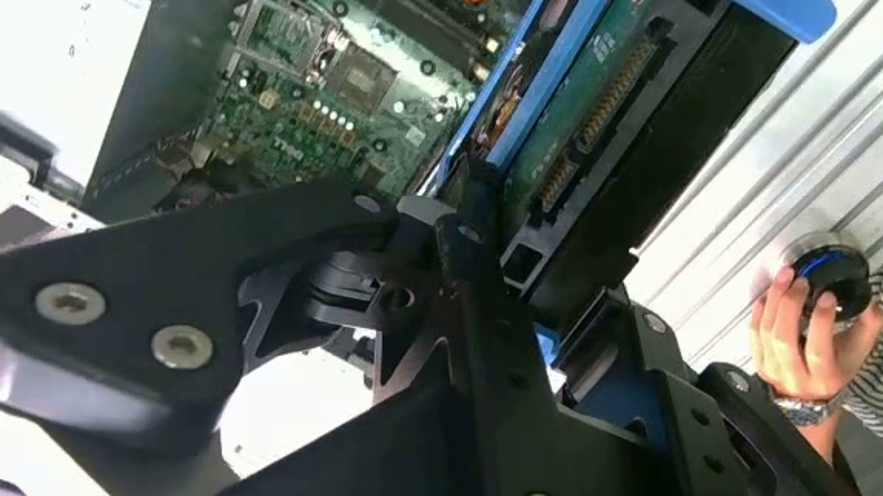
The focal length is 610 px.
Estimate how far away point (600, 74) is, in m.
0.12
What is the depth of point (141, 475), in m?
0.06
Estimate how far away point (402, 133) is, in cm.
48.6
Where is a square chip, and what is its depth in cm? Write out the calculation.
Location: (361, 79)
Edge pixels: (336, 63), (384, 95)
Apparent span = √((384 − 336)² + (95 − 63)²) = 58 px
Actual span ≈ 4.2 cm
Distance from the camera = focal length × actual span ÷ apparent span = 610 × 4.2 ÷ 58 = 44.2 cm
